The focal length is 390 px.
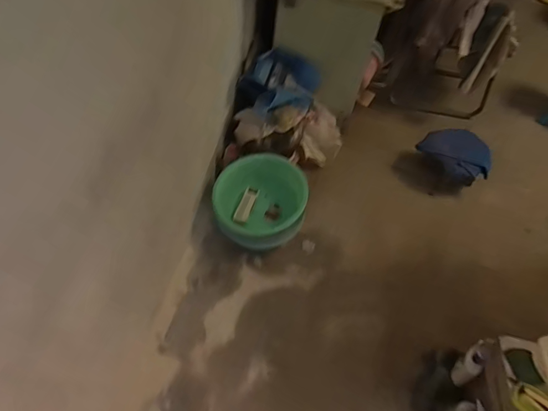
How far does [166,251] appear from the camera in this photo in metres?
1.254

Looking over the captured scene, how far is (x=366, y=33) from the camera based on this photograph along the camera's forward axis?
1.676 m

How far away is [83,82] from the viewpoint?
0.554m

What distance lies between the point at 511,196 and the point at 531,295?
0.436 m

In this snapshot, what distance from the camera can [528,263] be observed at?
69.45 inches

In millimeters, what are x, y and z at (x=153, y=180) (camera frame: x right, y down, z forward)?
(-349, -72, 1098)

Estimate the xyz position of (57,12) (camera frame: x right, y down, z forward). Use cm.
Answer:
(-28.4, -25.4, 49.2)

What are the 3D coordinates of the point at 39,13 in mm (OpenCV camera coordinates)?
(-297, -244, 472)

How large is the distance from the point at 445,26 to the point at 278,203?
114.4 centimetres

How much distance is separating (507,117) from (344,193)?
45.57 inches

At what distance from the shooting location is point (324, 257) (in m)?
1.574

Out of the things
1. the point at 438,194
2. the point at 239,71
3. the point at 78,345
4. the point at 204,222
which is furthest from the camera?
the point at 438,194

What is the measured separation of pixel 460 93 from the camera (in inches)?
79.92

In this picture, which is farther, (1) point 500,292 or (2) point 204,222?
(1) point 500,292

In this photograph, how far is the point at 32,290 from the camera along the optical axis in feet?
1.923

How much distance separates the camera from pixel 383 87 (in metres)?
2.198

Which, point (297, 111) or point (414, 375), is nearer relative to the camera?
point (414, 375)

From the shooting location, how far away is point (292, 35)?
5.726 ft

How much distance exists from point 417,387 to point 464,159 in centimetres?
102.2

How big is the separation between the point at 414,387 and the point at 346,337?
10.03 inches

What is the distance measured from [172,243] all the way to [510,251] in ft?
4.860

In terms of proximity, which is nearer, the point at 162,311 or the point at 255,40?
the point at 162,311

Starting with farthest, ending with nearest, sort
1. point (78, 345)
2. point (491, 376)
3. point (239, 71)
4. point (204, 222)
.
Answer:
point (239, 71)
point (204, 222)
point (491, 376)
point (78, 345)
